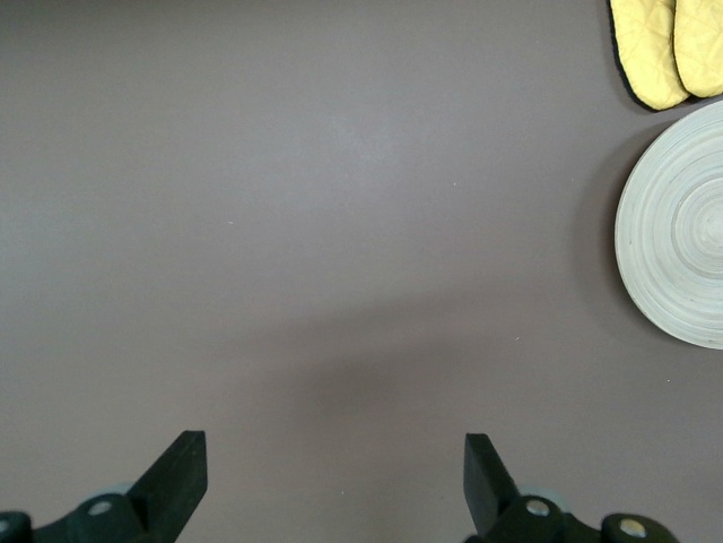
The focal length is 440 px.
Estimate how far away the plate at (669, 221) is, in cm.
53.0
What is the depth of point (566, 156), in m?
0.535
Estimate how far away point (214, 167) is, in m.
0.533
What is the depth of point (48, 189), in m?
0.535
